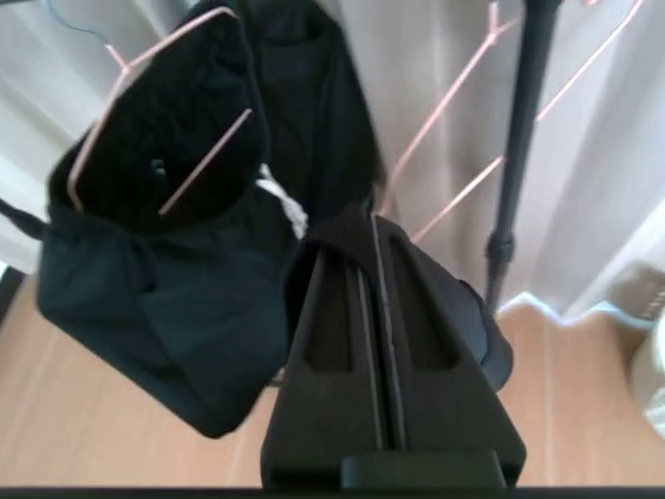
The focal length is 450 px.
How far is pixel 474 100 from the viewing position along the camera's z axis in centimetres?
64.2

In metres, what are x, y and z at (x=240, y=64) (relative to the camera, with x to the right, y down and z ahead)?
(-0.097, -0.198, 0.484)

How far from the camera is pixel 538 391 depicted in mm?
1194

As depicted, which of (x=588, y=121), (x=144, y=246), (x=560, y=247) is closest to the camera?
(x=144, y=246)

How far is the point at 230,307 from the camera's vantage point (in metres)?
0.595

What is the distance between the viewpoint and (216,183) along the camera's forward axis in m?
0.519

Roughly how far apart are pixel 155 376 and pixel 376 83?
479mm

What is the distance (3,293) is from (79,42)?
169.7cm

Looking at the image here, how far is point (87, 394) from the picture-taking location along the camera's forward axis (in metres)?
1.519

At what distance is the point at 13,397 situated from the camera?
156.7 cm

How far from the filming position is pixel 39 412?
1516 mm

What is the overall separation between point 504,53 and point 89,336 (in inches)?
22.76

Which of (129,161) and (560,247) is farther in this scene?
(560,247)

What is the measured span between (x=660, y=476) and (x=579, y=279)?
50.9cm

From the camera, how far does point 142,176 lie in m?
0.488

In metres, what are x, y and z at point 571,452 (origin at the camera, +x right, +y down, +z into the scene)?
(0.597, 0.506, 1.111)

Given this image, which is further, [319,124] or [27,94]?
[27,94]

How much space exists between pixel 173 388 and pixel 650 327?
1.223 m

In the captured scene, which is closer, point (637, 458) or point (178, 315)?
point (178, 315)

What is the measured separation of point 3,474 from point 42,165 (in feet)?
3.478

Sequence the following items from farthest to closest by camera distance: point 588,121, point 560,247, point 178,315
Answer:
point 560,247, point 588,121, point 178,315

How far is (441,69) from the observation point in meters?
0.630

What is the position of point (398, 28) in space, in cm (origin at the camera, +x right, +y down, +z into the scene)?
(8.3, -27.3, 55.6)
